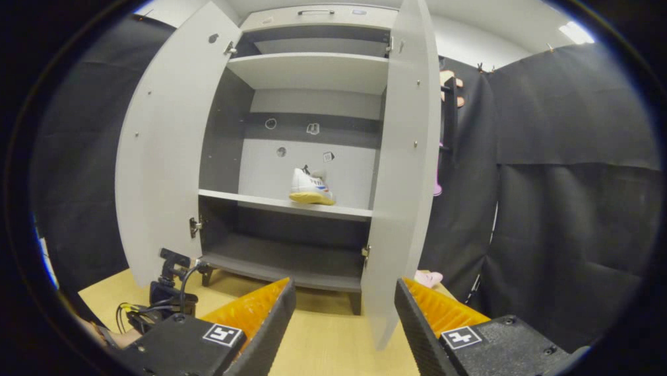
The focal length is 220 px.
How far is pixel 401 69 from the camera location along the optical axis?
1.103ft

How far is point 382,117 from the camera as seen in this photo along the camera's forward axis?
2.101ft

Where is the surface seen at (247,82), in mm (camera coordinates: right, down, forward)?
(-332, -460, 660)

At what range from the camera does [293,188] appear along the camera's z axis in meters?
0.464

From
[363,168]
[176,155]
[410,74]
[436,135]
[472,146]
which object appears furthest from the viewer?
[472,146]

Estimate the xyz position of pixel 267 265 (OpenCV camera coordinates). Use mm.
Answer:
(-188, 244, 534)

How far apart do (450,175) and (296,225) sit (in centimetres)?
82.0

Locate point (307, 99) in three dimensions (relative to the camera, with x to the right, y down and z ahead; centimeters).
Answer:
(-10.3, -39.0, 74.9)

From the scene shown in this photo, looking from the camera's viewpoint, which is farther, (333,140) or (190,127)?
(333,140)

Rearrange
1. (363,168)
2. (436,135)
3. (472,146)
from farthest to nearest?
(472,146), (363,168), (436,135)

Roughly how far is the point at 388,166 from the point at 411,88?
0.165 m

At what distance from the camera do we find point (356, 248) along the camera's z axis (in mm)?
744

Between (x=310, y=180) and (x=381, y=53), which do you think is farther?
(x=381, y=53)

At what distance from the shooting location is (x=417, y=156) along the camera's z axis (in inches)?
9.34

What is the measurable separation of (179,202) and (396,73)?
60.5cm

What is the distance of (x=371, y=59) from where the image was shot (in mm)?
472

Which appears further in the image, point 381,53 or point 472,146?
point 472,146

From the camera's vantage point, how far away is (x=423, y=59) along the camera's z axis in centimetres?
22.1

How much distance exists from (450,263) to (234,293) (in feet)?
3.608

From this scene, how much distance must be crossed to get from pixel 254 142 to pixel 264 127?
0.248 ft

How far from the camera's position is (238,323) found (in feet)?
0.258

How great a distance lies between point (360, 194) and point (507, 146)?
93.0 centimetres

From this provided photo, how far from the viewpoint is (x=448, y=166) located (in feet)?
3.246
